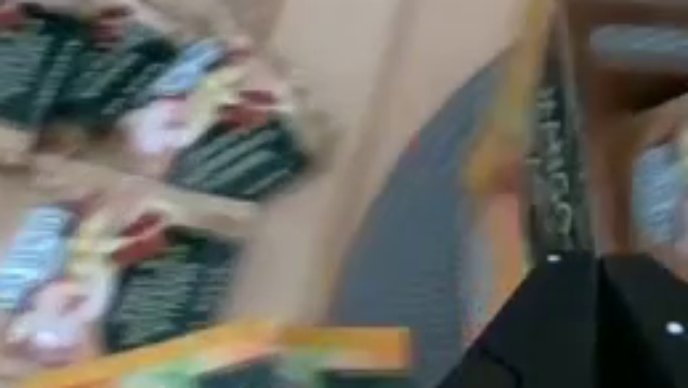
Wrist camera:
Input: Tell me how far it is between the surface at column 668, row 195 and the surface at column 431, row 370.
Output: About 8.6 cm.
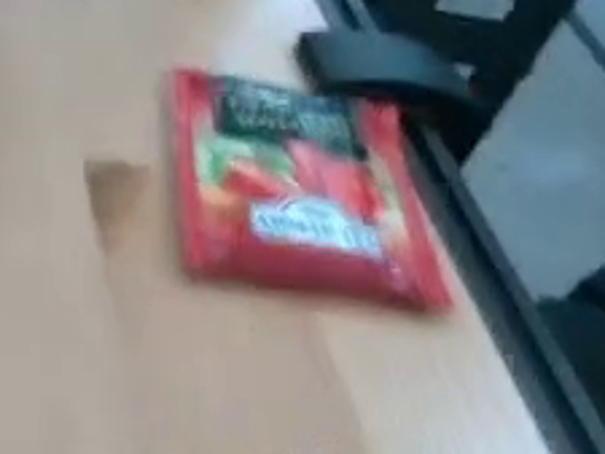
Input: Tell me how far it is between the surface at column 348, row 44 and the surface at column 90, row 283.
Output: About 12.9 cm.
